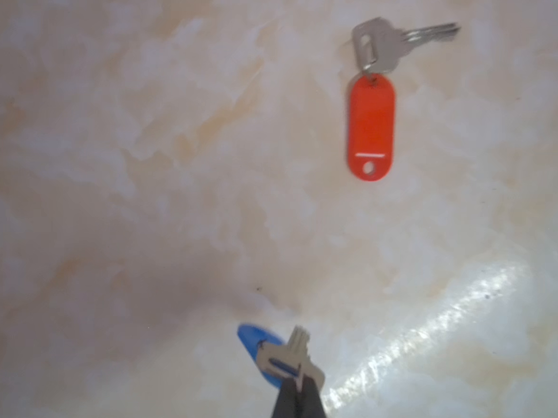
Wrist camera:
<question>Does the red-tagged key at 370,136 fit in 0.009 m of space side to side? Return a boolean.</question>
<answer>False</answer>
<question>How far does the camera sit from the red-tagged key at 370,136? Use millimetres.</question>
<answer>The camera is 157 mm from the red-tagged key at 370,136.</answer>
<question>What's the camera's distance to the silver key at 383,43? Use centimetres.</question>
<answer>16.0 cm from the camera.</answer>
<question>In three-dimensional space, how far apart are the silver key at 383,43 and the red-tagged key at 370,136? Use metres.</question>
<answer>Best guess: 0.045 m.</answer>
